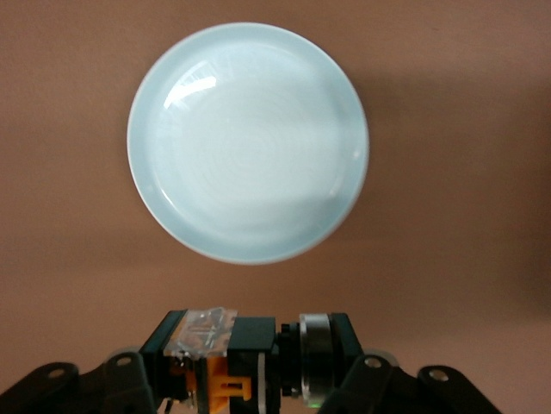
How far does the camera sit from the pale blue plate at 247,141?
A) 0.27 m
B) 0.06 m
C) 0.17 m
D) 0.10 m
=> A)
How far away does the orange switch at 226,377 sit from the point where this was shot?
A) 0.06 m
B) 0.12 m
C) 0.08 m
D) 0.04 m
=> B)
Guess how far the point at 447,115 is from the lens.
A) 0.15 m
B) 0.28 m
=> B)
How far from the camera would you say the point at 63,78 is?
A) 0.37 m
B) 0.25 m
=> B)
Could you estimate how far the point at 35,356 is from the camera?
A) 0.34 m
B) 3.34 m
C) 0.72 m
D) 1.55 m
=> A)
I want to know how far the point at 235,141 is from the camera.
A) 0.44 m
B) 0.70 m
C) 0.27 m
=> C)
Could you estimate how far the point at 159,156 is from the camera?
A) 0.27 m
B) 0.65 m
C) 0.42 m
=> A)
